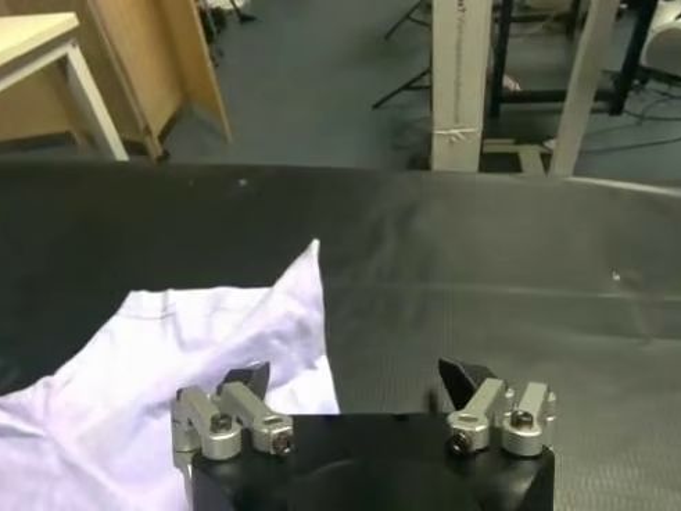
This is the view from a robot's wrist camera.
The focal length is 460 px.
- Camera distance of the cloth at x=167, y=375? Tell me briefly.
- 10.1 inches.
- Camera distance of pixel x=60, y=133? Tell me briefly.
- 89.8 inches.
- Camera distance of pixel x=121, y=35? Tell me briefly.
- 70.4 inches.
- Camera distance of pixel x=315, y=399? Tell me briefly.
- 9.3 inches.
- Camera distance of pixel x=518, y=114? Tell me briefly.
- 78.6 inches.
